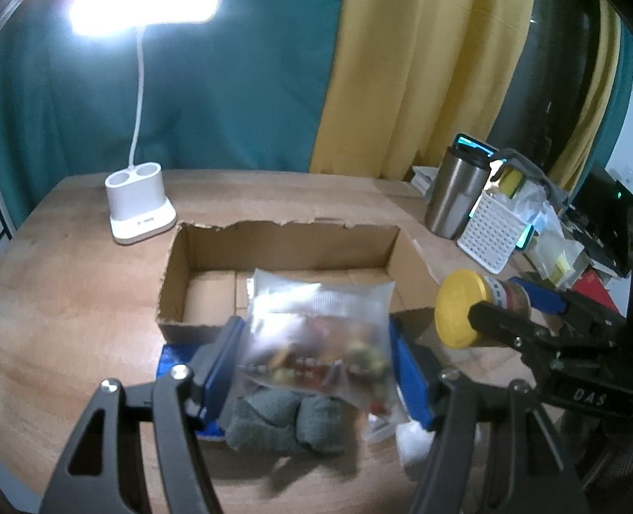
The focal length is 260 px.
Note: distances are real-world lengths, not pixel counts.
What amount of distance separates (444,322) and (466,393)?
10.9 cm

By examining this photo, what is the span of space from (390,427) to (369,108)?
0.494 m

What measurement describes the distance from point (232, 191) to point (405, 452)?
438 millimetres

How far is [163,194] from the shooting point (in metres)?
0.337

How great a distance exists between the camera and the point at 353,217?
1.403ft

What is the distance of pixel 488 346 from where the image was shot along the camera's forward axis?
0.494 feet

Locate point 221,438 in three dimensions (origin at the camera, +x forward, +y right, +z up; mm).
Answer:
(133, -63, -121)

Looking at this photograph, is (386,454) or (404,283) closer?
(386,454)

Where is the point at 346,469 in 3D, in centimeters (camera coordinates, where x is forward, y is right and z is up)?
(15.6, 2.5, -17.2)

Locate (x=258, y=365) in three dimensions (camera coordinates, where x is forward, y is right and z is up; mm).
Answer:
(88, -21, -40)

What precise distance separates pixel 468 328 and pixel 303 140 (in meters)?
0.450

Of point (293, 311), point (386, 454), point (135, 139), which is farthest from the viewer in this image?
point (135, 139)

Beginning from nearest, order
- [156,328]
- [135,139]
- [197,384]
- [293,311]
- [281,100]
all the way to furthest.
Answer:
1. [197,384]
2. [293,311]
3. [156,328]
4. [135,139]
5. [281,100]

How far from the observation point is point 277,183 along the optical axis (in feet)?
1.554

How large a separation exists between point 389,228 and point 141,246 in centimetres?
31.8

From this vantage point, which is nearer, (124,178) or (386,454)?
(386,454)

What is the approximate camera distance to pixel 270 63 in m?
0.342

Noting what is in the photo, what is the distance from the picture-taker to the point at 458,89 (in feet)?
1.428

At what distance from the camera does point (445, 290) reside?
0.166 metres

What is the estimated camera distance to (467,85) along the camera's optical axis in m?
0.413

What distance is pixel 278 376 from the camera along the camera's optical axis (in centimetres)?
8.8

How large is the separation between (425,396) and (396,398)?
0.105 feet

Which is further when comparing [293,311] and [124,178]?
[124,178]
